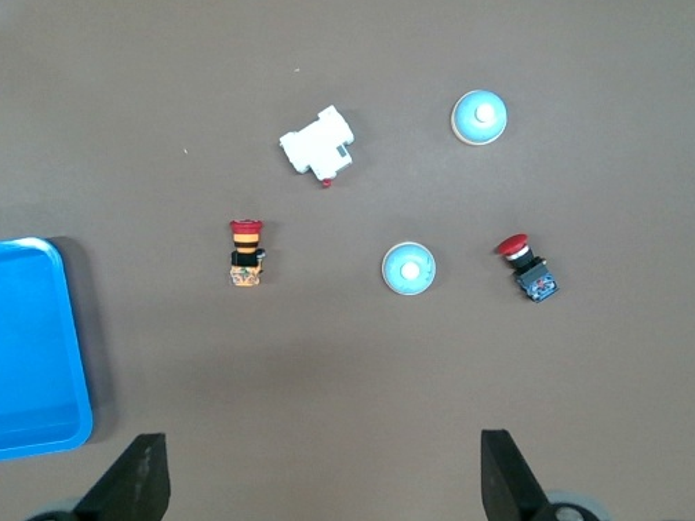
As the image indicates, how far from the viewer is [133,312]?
672mm

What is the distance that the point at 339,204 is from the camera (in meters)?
0.65

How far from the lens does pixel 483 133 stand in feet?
2.01

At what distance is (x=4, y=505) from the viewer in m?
0.70

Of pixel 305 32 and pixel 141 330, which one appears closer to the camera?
pixel 305 32

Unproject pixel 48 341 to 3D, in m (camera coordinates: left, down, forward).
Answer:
(0.375, 0.101, 0.677)

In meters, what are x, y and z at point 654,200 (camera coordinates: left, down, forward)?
(-0.372, -0.073, 0.633)

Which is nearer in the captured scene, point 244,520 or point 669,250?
point 669,250

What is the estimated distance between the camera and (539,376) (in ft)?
2.16

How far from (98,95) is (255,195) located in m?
0.23

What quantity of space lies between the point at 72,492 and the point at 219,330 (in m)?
0.29

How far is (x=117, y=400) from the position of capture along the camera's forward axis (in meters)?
0.68

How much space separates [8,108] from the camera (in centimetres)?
65.3

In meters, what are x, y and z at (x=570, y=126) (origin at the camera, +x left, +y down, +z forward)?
(-0.267, -0.162, 0.629)

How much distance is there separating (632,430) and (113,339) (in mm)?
660

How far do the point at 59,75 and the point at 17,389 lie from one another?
39.8cm

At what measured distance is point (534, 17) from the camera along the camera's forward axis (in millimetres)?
619

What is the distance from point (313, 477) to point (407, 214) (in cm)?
35.3

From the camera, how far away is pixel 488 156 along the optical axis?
637 mm

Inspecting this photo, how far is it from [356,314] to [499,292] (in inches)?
7.01
